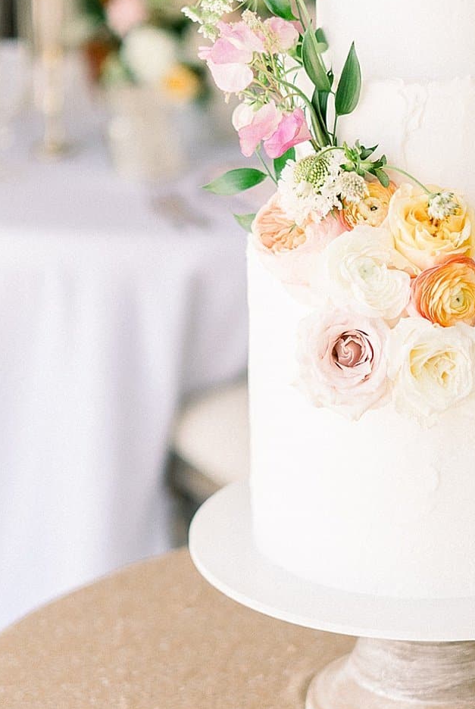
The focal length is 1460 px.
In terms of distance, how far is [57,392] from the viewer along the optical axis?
7.93 feet

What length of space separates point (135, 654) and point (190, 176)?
147 cm

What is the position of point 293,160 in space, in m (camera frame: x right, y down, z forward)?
(0.04, -0.14, 1.07)

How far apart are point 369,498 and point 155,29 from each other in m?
1.81

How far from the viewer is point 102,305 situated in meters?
2.34

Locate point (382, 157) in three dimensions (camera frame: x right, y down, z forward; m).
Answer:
(0.10, -0.14, 1.05)

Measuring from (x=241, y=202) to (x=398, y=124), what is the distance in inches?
58.4

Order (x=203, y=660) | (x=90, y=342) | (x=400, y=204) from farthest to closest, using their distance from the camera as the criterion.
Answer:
1. (x=90, y=342)
2. (x=203, y=660)
3. (x=400, y=204)

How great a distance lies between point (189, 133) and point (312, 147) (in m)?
1.87

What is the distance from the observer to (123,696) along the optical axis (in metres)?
1.31

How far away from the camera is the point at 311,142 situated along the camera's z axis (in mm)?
1072

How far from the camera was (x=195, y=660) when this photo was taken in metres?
1.38

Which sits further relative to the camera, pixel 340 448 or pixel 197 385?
pixel 197 385

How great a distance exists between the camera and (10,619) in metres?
2.63

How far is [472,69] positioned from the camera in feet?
3.48

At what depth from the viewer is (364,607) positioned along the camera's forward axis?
42.8 inches

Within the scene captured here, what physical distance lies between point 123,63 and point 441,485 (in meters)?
1.81

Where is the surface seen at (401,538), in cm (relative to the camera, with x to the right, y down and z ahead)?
(12, 14, 109)

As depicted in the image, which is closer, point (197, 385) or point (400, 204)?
point (400, 204)

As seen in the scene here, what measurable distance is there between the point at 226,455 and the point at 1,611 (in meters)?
0.57

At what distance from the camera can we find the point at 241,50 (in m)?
1.05

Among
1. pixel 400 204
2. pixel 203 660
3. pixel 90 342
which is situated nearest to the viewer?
pixel 400 204

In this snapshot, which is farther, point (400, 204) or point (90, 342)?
point (90, 342)
